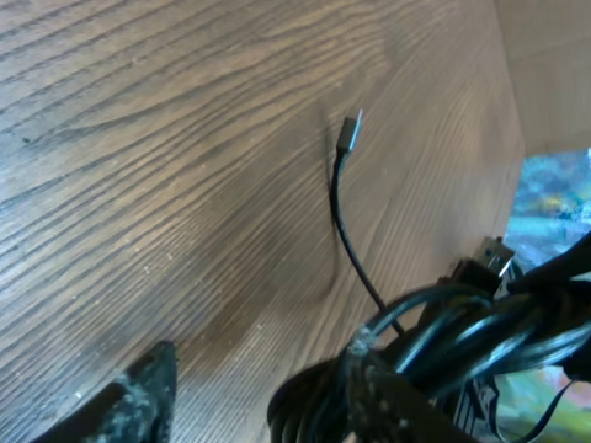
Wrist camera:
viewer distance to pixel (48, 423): 0.13 m
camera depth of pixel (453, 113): 0.52 m
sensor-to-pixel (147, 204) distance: 0.17 m
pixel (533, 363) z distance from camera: 0.12 m
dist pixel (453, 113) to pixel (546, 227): 0.61 m
